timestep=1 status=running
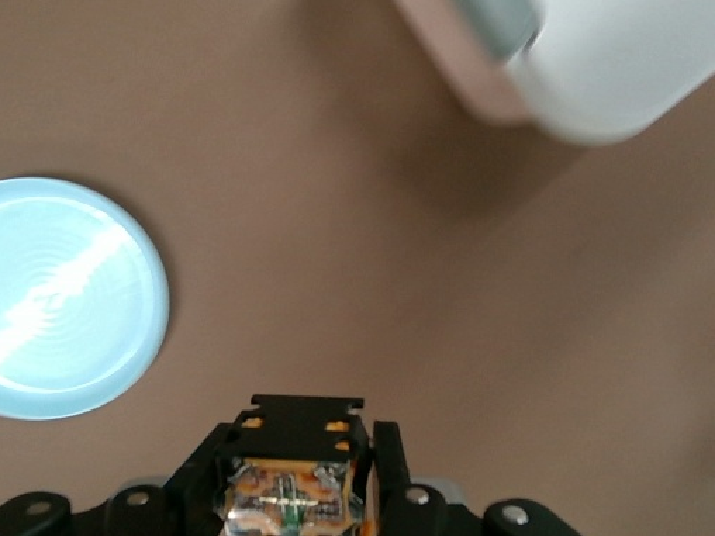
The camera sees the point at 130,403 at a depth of 44.0 cm.
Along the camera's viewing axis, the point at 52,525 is 10.2 cm out.
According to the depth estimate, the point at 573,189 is 49.8 cm from the camera.
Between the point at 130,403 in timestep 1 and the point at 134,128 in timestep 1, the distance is 22.1 cm.
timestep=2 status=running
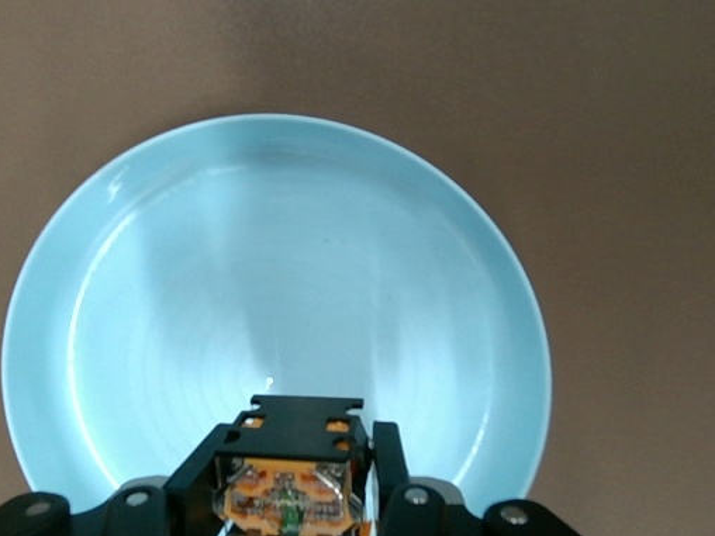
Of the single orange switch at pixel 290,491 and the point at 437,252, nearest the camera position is the single orange switch at pixel 290,491.
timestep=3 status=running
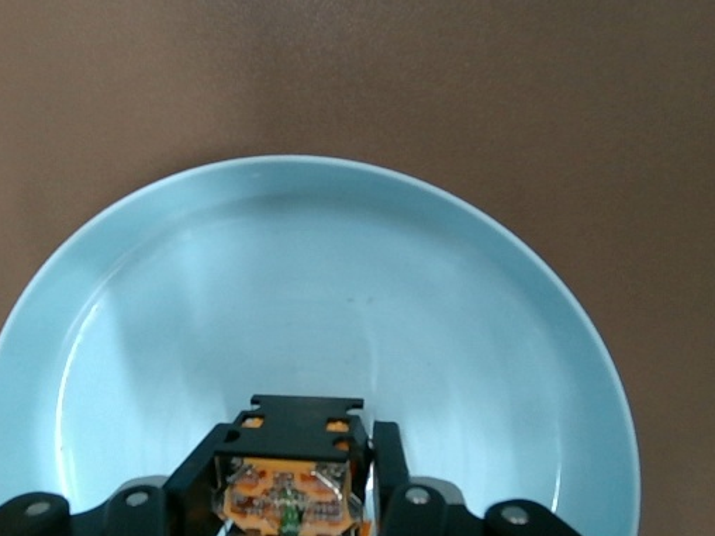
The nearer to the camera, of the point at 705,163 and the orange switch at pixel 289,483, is the orange switch at pixel 289,483.
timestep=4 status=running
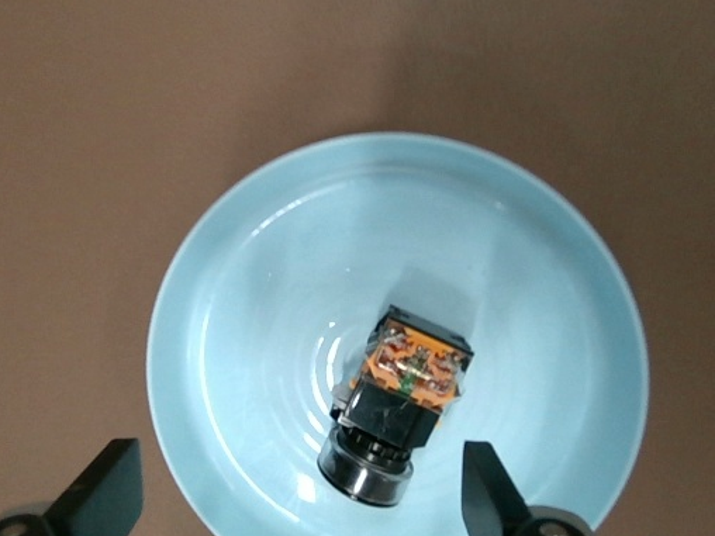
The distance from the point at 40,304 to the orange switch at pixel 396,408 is 16.1 cm.
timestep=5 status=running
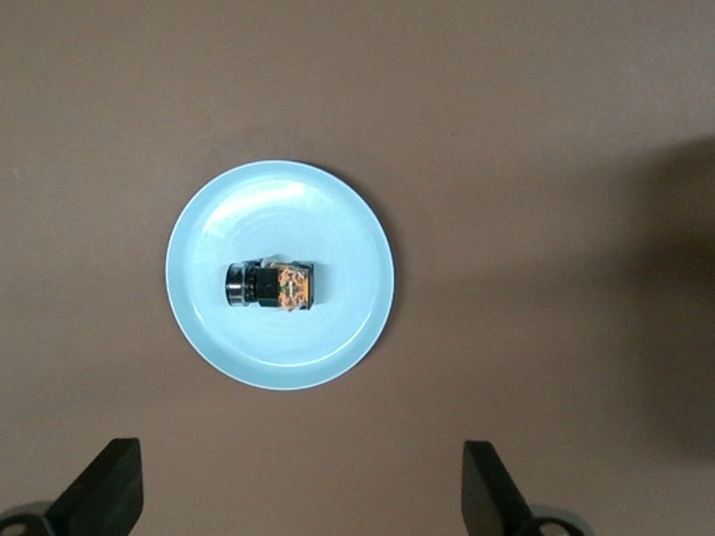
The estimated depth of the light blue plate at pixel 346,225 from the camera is 43.1 cm.
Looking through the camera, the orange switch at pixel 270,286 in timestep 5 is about 41.8 cm away.
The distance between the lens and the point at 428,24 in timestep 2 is 18.4 cm.
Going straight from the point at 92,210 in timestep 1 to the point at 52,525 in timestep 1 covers 34.6 cm.
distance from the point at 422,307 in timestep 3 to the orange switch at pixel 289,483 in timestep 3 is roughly 6.0 cm
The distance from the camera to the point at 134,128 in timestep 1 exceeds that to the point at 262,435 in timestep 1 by 27.7 cm.
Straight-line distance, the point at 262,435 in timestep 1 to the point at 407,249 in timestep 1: 34.9 cm.
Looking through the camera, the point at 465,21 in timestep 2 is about 18.4 cm away.
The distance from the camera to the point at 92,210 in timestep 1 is 40.3 cm.
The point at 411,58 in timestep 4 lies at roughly 20.7 cm from the camera.
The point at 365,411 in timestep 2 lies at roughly 19.7 cm from the camera.
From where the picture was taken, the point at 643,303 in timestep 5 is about 42.9 cm away.
